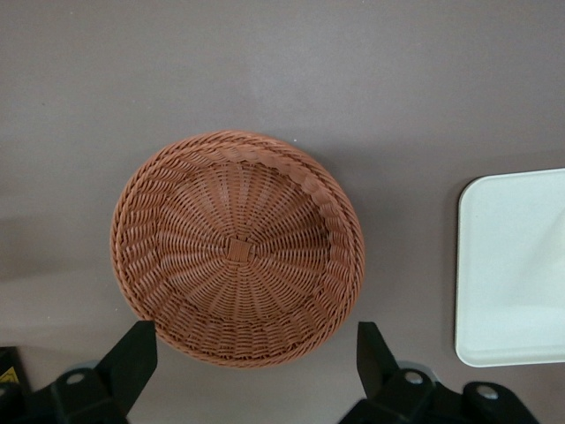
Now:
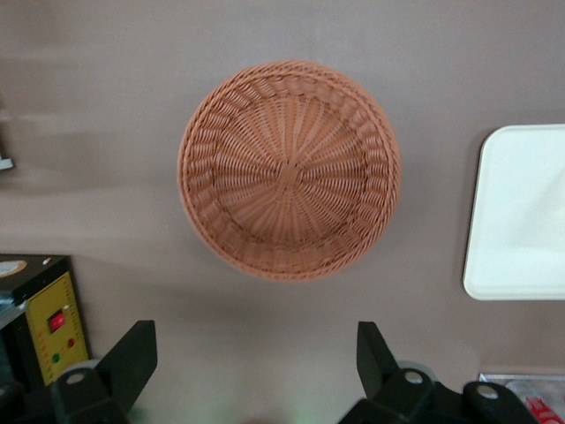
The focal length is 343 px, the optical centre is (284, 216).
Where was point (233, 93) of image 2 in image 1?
[162, 170]
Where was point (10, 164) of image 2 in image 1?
out of view
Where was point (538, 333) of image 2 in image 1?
[552, 399]
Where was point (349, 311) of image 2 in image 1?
[329, 386]
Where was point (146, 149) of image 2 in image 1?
[83, 230]
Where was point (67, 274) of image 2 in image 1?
[12, 369]
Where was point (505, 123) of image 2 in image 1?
[484, 172]
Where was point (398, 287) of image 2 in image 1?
hidden
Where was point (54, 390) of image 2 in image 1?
on the gripper
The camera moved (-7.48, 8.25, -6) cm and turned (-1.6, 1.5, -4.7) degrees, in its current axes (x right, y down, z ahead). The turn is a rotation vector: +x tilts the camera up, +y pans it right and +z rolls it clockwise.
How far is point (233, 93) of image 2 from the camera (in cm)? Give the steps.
In image 1: (162, 170)
Lens distortion: small
Without the rotation = (162, 170) rotated by (1.6, -1.5, 4.7) degrees = (156, 149)
Parallax in x = 156 - 233 = -77 px
Pixels from centre = 156 - 284 = -128 px
Depth = (focal length * move right - pixels from centre * move ahead) / parallax = (343 * (-7.48) - (-128) * (-6)) / (-77) = (-2565.64 - 768) / (-77) = -3333.64 / (-77) = 43.3 cm
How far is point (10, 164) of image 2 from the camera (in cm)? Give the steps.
In image 1: out of view, so can't triangulate
Depth ≈ 51.3 cm
